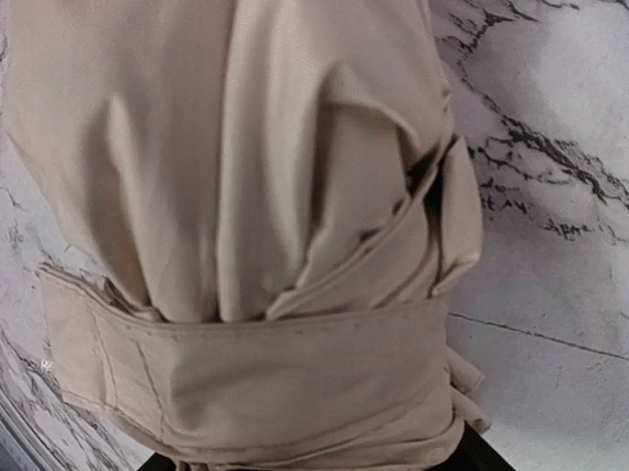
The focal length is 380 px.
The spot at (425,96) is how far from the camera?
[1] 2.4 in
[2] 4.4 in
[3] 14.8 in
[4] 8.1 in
[1] 2.4 in
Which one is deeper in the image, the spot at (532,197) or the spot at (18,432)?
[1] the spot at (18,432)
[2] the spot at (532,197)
[1] the spot at (18,432)
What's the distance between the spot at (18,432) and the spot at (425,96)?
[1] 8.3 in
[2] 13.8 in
[2] 13.8 in
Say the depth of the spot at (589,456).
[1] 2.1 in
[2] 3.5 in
[2] 3.5 in
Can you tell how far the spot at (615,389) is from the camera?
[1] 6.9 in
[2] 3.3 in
[2] 3.3 in
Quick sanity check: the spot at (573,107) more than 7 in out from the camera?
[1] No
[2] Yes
[1] No
